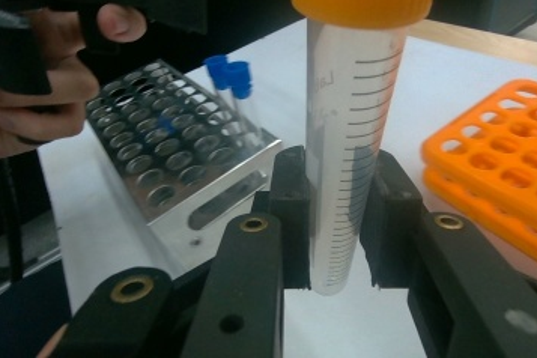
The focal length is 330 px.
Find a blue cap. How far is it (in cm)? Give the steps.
Position in the image: (236, 68)
Edge pixels: (235, 61), (241, 98)
Apparent size = √((241 − 235)² + (98 − 61)²) = 37 px
Real size ≈ 2.3 cm
Depth = focal length × real size / apparent size = 330 × 2.3 / 37 = 20.5 cm
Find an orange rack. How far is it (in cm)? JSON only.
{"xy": [527, 158], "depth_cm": 21.3}
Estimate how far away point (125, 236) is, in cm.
29.3
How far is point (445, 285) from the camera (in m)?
0.061
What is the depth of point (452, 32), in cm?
50.3
